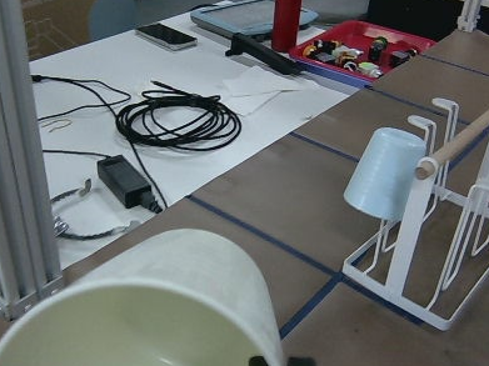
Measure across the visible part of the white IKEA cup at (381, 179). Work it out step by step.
True size ~ 9.6 cm
Endpoints: (369, 213), (399, 130)
Size in the image = sqrt((399 - 369)**2 + (213 - 130)**2) = 88 px
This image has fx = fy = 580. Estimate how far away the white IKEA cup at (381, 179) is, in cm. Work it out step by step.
Distance from the camera = focal length * true size / size in the image = 580 * 9.6 / 88 = 63.3 cm
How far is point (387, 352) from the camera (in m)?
0.577
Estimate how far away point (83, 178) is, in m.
0.929
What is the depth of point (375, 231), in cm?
73.6
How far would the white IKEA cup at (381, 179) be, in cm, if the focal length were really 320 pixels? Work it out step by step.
Distance from the camera = focal length * true size / size in the image = 320 * 9.6 / 88 = 34.9 cm
